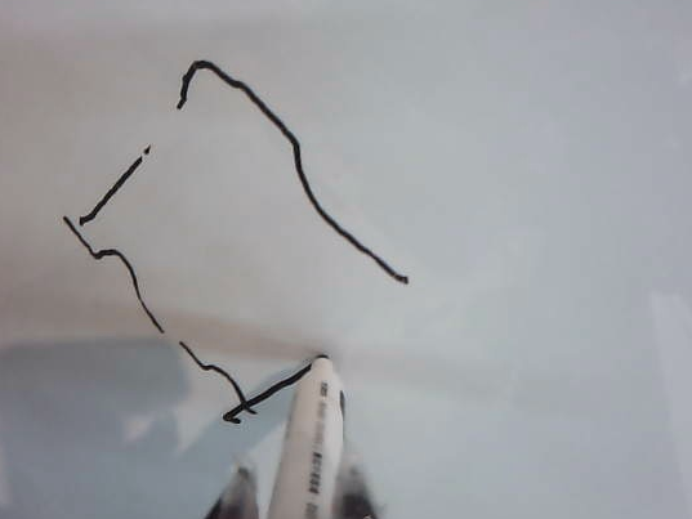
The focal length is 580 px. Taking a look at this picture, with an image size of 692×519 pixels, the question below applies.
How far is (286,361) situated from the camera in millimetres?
198

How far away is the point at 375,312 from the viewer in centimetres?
17.9

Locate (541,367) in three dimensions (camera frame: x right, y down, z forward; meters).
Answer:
(0.054, 0.030, 0.161)

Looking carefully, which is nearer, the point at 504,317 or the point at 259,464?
the point at 504,317

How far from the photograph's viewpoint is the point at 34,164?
8.75 inches

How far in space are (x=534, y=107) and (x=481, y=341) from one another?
0.215ft

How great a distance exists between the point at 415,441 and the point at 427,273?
55 millimetres

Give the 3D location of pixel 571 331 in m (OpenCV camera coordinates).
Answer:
(0.060, 0.019, 0.156)

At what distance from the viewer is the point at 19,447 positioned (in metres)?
0.28

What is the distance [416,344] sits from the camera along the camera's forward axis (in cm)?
17.6

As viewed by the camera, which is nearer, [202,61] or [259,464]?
[202,61]

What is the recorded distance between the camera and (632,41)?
0.13 m

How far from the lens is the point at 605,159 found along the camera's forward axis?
0.14 m

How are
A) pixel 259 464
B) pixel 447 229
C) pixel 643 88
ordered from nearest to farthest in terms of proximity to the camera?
pixel 643 88, pixel 447 229, pixel 259 464

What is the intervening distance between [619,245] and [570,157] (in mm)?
25

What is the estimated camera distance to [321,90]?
16.7 centimetres

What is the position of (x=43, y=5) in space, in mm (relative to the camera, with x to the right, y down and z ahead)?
(-103, -86, 200)

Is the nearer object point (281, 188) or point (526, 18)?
point (526, 18)

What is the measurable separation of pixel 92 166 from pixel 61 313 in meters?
0.07

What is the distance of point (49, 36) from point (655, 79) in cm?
18.9

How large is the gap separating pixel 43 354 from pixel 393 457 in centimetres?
15.7

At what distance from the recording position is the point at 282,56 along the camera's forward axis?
0.553ft

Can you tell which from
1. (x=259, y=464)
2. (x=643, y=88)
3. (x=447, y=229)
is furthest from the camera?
(x=259, y=464)
